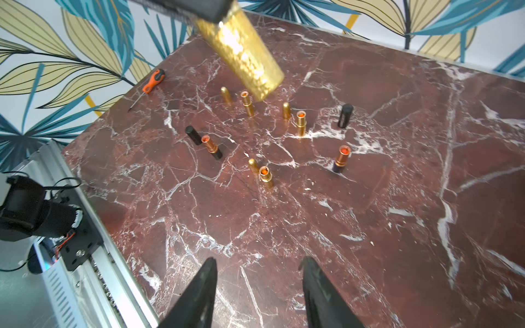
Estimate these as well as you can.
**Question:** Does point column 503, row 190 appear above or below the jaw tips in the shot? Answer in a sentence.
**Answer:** In the shot, point column 503, row 190 is above the jaw tips.

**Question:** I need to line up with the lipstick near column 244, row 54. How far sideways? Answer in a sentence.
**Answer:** With respect to the gripper tips, the lateral displacement of the lipstick near column 244, row 54 is 0.007 m to the left.

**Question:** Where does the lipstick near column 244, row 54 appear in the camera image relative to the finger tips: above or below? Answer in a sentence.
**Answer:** The lipstick near column 244, row 54 appears above the finger tips in the camera image.

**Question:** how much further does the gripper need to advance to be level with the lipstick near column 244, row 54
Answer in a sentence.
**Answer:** The fingertips would draw level with the lipstick near column 244, row 54 after a forward move of 0.029 m.

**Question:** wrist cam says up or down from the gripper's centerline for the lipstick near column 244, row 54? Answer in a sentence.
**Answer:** In the wrist camera image, pointing straight at the lipstick near column 244, row 54 requires the gripper to move up.

